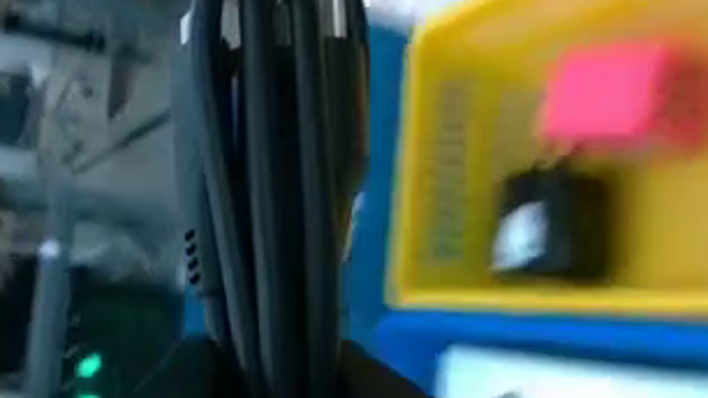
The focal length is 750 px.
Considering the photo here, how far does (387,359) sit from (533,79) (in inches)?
5.02

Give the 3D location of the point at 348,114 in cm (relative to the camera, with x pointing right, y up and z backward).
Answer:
(-0.1, 1.1, -10.4)

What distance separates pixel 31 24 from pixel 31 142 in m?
0.546

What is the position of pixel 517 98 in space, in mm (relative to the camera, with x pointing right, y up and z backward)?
(64, 40, -325)

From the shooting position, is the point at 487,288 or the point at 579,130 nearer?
the point at 579,130

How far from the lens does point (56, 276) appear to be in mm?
3202

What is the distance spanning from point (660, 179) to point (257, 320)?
22.0 cm

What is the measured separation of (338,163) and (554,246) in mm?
186

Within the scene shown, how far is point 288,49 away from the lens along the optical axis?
0.101 metres

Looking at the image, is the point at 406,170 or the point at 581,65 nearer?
the point at 581,65

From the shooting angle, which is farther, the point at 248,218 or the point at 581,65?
the point at 581,65

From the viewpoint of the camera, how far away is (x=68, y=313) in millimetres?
3204

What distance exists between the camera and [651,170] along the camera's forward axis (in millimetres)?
281

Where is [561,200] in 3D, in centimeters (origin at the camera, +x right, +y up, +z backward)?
(6.9, -0.1, -27.5)

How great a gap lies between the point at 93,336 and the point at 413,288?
10.523 ft

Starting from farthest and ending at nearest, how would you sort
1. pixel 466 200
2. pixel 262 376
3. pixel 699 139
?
pixel 466 200 → pixel 699 139 → pixel 262 376

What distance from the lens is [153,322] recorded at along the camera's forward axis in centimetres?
324.4

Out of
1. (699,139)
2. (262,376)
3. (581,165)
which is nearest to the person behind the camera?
(262,376)

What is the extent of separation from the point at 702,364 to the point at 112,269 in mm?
3304

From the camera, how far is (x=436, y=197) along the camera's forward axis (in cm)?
30.7

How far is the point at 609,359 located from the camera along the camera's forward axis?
0.238m

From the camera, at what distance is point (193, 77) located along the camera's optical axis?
0.100m

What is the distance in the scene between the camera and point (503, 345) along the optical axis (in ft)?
0.895
